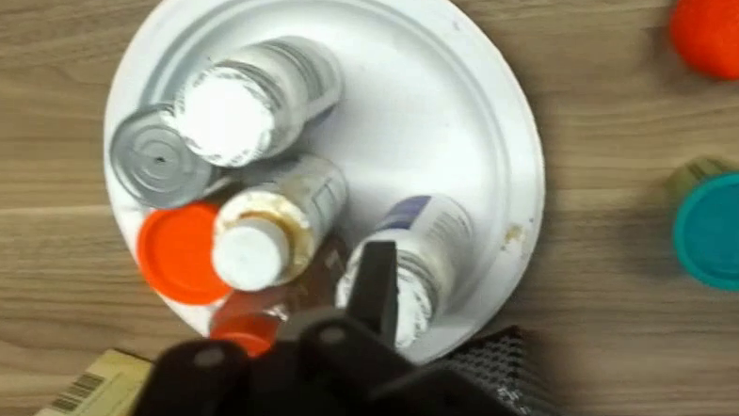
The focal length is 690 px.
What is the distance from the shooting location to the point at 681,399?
35.3 cm

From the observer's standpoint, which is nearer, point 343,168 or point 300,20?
point 300,20

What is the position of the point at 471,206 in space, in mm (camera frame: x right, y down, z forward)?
(51, -1, 343)

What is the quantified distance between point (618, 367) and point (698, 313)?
0.167 feet

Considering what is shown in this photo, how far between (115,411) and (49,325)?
0.08 metres

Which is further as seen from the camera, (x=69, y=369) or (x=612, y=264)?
(x=69, y=369)

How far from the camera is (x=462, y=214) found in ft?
1.12

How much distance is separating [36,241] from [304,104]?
210 millimetres

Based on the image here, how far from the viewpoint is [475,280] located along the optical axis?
34.3 centimetres

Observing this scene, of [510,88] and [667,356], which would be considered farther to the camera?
[667,356]

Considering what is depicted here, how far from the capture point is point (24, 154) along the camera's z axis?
397 millimetres

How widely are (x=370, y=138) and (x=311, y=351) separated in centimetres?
24.0

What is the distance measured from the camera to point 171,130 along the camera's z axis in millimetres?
298

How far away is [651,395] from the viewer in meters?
0.36

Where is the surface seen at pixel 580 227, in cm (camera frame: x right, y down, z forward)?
(10.6, 1.0, 33.7)

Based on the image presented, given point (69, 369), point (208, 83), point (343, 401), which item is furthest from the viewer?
point (69, 369)

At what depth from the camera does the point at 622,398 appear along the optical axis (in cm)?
36.1

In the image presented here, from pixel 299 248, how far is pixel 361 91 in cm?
9.3

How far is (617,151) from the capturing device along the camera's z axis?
320mm

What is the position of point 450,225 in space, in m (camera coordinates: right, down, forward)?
(0.038, 0.008, 0.319)

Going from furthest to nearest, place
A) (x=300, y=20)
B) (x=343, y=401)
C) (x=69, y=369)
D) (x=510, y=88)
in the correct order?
(x=69, y=369), (x=300, y=20), (x=510, y=88), (x=343, y=401)

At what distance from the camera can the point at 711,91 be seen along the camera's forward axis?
0.986 feet
